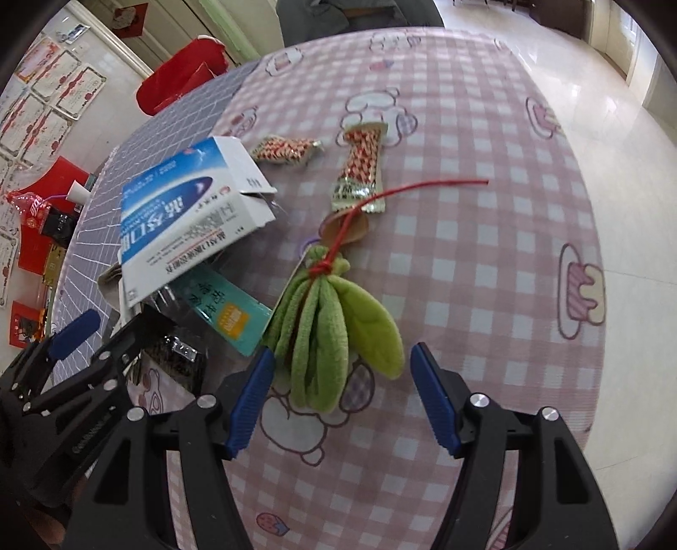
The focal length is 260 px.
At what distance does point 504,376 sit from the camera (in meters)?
0.11

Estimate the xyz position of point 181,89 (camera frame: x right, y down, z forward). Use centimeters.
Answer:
(-59.3, -72.3, 62.2)

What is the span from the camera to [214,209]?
0.432 feet

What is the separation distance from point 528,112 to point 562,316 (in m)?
0.17

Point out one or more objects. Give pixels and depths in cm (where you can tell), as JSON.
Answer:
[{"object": "dark wrapper", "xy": [182, 360], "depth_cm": 15.2}, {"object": "green plush ornament", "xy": [334, 330], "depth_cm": 11.2}, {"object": "red string", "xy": [381, 196]}, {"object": "pink checked cloth", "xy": [486, 253], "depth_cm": 12.6}, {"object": "teal packet", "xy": [228, 313], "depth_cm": 14.3}]

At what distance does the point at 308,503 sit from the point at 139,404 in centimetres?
19.5

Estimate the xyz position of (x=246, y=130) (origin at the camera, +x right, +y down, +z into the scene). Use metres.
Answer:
(-0.101, -0.163, 0.229)

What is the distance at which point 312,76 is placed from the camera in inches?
8.92

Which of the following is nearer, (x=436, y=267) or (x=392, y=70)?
(x=436, y=267)

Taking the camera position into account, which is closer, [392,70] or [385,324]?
[385,324]

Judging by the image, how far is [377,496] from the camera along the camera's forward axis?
0.11 metres

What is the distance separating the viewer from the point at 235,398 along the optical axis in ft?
0.25

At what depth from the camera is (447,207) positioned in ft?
0.46

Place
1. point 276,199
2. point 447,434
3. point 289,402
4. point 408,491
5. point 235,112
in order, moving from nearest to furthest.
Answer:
point 447,434, point 408,491, point 289,402, point 276,199, point 235,112

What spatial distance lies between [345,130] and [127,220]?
0.17 meters

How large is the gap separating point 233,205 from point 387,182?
0.315 feet

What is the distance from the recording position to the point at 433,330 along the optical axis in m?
0.12

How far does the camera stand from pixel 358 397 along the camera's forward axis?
0.13 m
